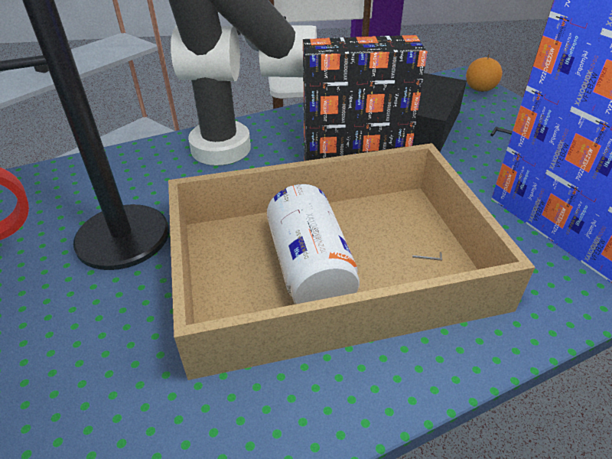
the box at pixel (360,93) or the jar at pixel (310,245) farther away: The box.
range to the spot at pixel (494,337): 53 centimetres.
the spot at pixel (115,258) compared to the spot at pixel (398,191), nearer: The spot at pixel (115,258).
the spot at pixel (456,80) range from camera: 88 centimetres.
